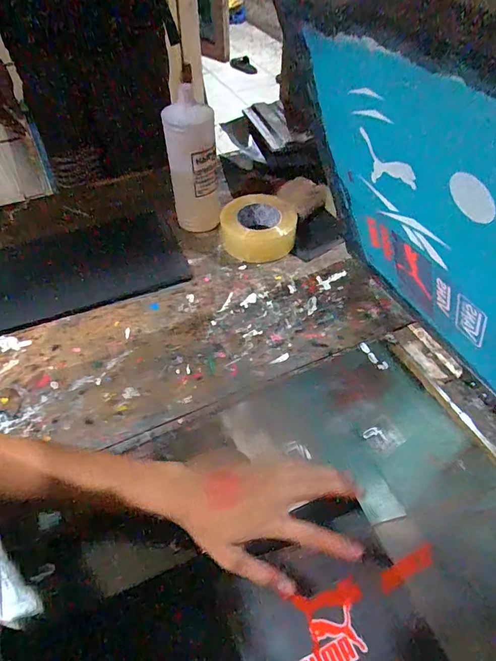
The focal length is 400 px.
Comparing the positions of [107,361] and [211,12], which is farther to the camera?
[211,12]

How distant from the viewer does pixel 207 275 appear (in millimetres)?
673

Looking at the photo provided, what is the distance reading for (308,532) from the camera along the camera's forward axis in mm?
357

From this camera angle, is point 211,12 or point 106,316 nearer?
point 106,316

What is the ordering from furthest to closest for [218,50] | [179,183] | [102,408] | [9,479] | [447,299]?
[218,50] → [179,183] → [102,408] → [447,299] → [9,479]

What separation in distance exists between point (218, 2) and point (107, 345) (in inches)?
57.56

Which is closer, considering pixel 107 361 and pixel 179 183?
pixel 107 361

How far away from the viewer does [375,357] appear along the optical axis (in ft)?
1.890

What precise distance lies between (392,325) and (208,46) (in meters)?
1.540

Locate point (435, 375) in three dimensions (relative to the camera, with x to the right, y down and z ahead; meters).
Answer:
(0.268, 0.064, 0.566)

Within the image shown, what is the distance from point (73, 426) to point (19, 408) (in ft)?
0.279

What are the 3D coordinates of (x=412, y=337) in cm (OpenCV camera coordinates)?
(25.0, 1.1, 60.4)

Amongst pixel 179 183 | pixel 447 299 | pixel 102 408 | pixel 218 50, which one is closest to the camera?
pixel 447 299

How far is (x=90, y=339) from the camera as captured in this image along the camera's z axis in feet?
1.938

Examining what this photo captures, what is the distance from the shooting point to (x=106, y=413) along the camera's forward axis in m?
0.516

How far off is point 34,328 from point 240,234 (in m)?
0.361

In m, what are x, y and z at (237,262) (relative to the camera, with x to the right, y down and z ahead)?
(-0.018, -0.120, 0.695)

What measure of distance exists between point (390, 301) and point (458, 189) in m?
0.363

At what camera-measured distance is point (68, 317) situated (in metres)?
0.614

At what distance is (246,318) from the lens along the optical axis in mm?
620

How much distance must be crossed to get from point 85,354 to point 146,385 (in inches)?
4.34

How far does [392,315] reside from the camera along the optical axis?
2.044 ft

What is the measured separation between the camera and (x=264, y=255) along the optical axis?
27.31 inches
